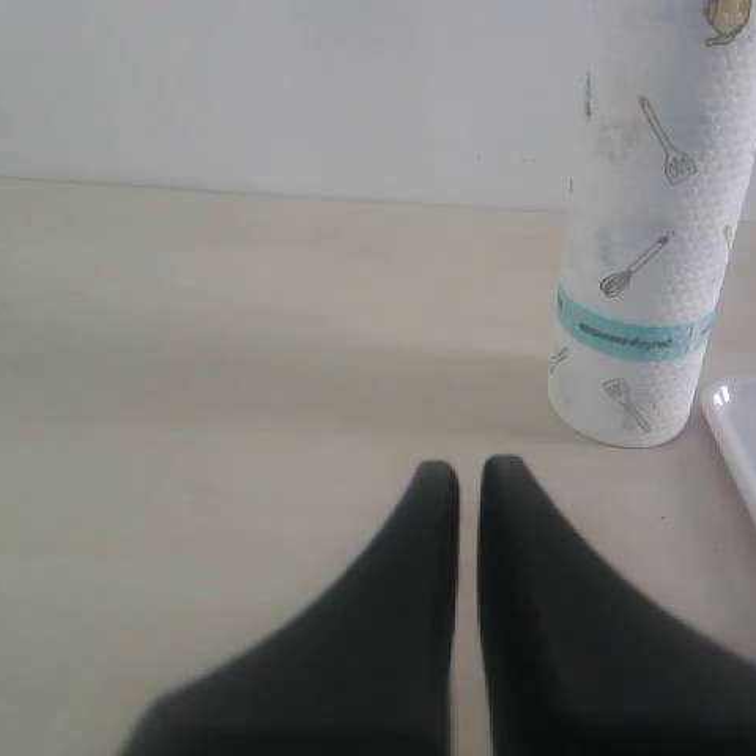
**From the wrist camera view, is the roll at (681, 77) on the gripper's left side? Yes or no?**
No.

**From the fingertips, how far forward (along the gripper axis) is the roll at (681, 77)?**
9 in.

